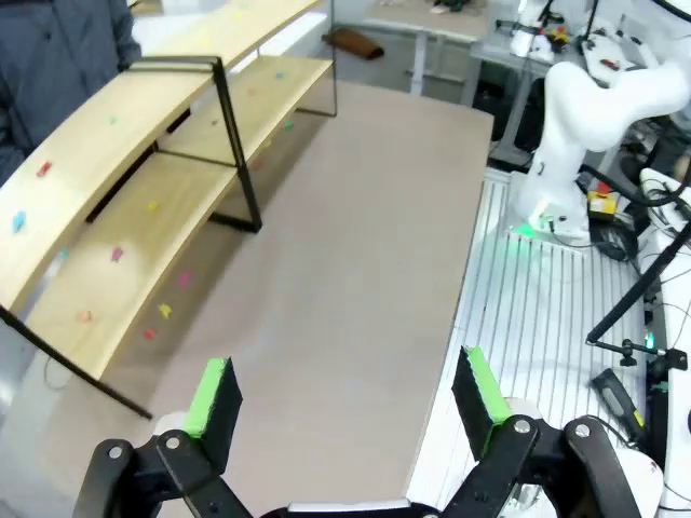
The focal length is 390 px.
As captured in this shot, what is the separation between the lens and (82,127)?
41.5cm

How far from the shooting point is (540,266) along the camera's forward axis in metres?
0.874

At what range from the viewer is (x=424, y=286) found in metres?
0.678

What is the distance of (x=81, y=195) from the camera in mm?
341

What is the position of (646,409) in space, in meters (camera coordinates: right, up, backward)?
(0.645, -0.313, -0.629)

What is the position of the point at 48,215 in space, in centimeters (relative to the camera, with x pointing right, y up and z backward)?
(-31.5, 5.2, -32.6)

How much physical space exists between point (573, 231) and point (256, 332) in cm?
80.8

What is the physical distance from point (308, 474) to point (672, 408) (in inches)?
27.69

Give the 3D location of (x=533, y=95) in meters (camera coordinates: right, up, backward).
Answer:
(1.179, 1.068, -2.129)

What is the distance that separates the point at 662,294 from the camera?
69.9 centimetres

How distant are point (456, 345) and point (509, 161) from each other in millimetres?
1696

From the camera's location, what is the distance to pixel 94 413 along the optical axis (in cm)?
53.2

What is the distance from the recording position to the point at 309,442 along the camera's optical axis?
52.6 centimetres

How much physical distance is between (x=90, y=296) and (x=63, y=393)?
0.244 meters

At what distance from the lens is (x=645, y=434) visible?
1.914 feet

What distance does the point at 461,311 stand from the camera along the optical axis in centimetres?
81.0

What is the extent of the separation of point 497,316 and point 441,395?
0.221 meters

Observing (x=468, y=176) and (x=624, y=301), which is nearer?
(x=624, y=301)

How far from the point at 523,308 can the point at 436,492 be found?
1.437 ft

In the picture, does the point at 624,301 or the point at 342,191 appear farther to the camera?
the point at 342,191
